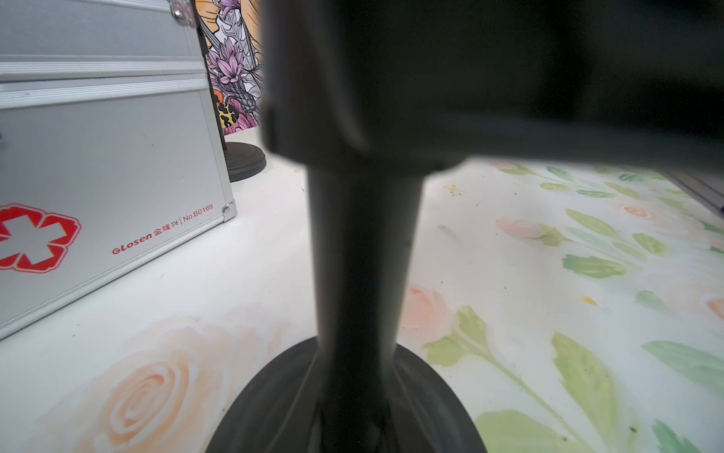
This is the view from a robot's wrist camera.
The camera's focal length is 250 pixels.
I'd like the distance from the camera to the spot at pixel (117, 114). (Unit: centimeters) about 15.5 centimeters
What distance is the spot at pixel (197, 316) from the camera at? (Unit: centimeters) about 16.2 centimeters
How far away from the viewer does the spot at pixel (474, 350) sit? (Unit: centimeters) about 14.9 centimeters
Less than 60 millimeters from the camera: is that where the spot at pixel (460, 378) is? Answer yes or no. no
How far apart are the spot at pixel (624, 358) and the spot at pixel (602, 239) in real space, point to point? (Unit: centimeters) about 14.2 centimeters
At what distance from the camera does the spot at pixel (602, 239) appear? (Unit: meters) about 0.248 meters
